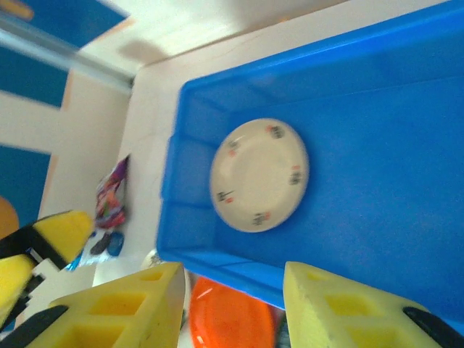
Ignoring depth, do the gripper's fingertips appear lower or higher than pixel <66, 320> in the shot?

higher

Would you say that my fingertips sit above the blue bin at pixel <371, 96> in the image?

no

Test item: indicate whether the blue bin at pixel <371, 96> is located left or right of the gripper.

right

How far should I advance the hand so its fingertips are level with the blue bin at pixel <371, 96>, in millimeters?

247 millimeters

